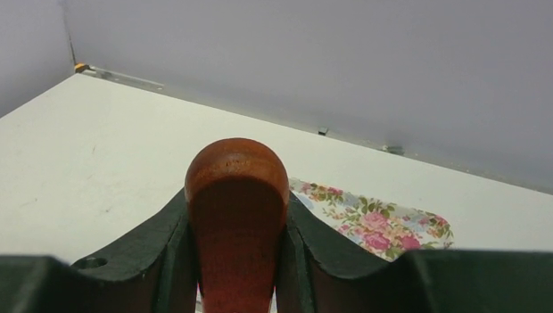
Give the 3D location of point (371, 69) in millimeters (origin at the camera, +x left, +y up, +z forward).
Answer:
(-144, 134, 603)

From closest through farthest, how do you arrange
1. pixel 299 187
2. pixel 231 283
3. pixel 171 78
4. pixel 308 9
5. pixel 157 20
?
pixel 231 283 → pixel 299 187 → pixel 308 9 → pixel 157 20 → pixel 171 78

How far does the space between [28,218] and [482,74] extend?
0.626 m

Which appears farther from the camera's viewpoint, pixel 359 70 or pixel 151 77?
pixel 151 77

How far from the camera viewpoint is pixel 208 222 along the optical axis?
0.335 feet

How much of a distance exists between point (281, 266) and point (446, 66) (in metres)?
0.534

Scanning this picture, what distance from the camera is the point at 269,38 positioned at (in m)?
0.623

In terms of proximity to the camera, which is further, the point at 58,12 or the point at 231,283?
the point at 58,12

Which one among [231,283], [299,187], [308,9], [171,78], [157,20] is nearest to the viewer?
[231,283]

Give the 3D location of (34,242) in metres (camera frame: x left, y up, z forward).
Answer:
(0.274, -0.097, 0.416)

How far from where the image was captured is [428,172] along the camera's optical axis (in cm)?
59.5

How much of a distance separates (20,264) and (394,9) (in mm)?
581

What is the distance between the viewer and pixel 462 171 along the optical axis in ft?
2.136

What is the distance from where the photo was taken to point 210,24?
0.638 m

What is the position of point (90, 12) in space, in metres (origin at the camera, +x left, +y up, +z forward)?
(0.353, 0.272, 0.697)

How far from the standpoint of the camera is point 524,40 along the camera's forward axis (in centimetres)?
51.8

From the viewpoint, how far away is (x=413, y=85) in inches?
23.51

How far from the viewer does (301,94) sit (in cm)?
66.5

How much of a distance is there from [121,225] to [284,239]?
0.393m

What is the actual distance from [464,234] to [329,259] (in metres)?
0.487

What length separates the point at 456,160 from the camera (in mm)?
648

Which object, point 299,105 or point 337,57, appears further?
point 299,105

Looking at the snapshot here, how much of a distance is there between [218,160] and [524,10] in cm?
54.7
